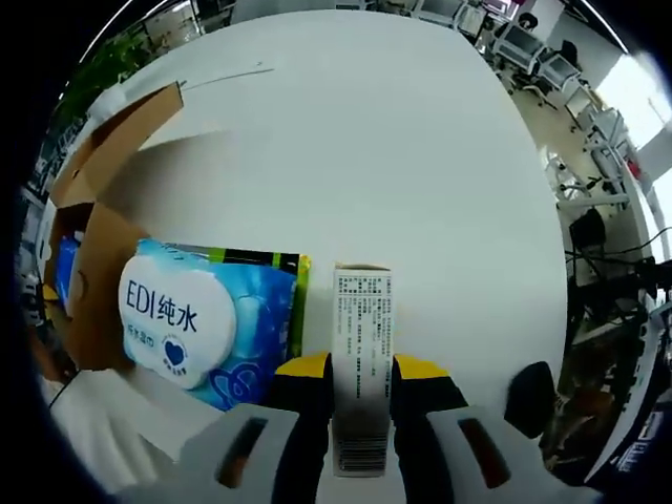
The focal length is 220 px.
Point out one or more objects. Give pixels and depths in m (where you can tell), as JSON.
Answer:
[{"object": "cardboard box", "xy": [100, 158]}, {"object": "small white printed carton", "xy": [362, 315], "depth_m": 0.093}, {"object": "plant", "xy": [116, 63]}, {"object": "white table", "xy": [399, 147], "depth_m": 0.206}]

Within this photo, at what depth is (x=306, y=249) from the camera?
174 mm

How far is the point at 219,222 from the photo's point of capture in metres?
0.176

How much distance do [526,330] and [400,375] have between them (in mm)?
177

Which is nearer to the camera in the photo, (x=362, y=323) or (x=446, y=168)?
(x=362, y=323)

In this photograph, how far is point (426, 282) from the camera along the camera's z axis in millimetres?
172

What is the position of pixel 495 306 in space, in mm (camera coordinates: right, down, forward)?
(129, 46, 170)

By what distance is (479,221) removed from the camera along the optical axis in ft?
0.625

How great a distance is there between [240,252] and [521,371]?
29.1 cm

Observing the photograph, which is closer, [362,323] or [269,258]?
[362,323]

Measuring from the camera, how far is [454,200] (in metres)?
0.194

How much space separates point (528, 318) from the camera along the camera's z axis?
0.554 feet

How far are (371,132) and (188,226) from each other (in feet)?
0.695

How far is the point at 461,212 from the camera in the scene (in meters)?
0.191

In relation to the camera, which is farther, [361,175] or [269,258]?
[361,175]

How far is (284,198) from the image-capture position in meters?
0.184

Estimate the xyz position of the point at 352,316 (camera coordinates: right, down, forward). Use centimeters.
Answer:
(-0.1, 2.6, 9.3)

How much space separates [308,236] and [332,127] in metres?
0.127
